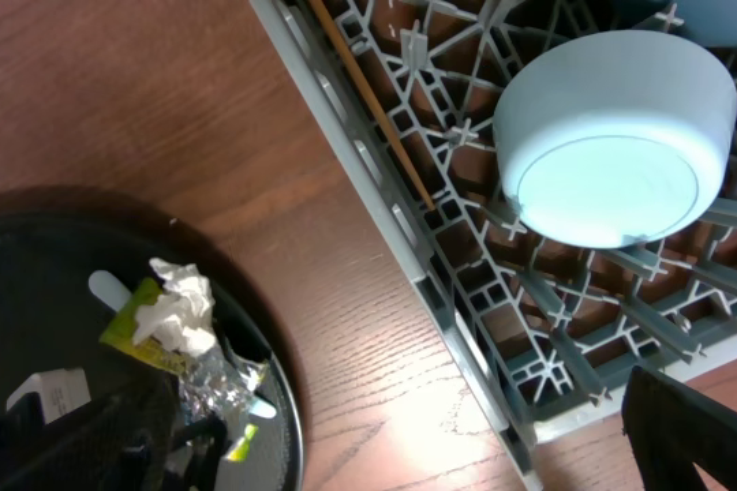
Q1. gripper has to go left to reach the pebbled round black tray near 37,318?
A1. yes

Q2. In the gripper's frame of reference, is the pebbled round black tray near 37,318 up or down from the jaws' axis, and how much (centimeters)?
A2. It's 12.7 centimetres down in the gripper's frame.

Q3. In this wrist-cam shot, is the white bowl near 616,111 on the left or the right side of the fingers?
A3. I'm going with right.

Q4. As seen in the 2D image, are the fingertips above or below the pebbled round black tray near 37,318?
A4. The fingertips appear below the pebbled round black tray near 37,318 in the 2D image.

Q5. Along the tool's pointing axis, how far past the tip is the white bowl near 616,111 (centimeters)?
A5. The white bowl near 616,111 is 11.9 centimetres ahead.

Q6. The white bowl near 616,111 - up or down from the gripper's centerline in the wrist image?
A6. Should be up.

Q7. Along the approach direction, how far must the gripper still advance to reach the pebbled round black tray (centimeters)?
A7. Looks like 21.7 centimetres.

